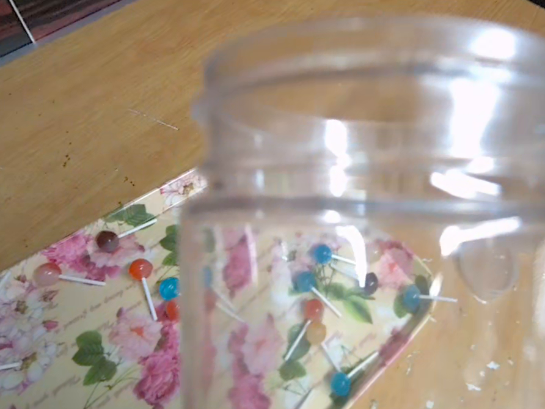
Operator: the depth at the point at (157, 244)? Round it.
Robot: roughly 13 inches
Operator: the depth at the point at (274, 264)? Round it.
Robot: roughly 4 inches
Operator: the depth at the point at (15, 398)? Round it.
Robot: roughly 11 inches
Operator: the depth at the point at (347, 380)? Round it.
Robot: roughly 3 inches
Operator: the depth at the point at (170, 47)? Round it.
Robot: roughly 18 inches
Operator: the depth at the point at (517, 371)? Round it.
Robot: roughly 3 inches
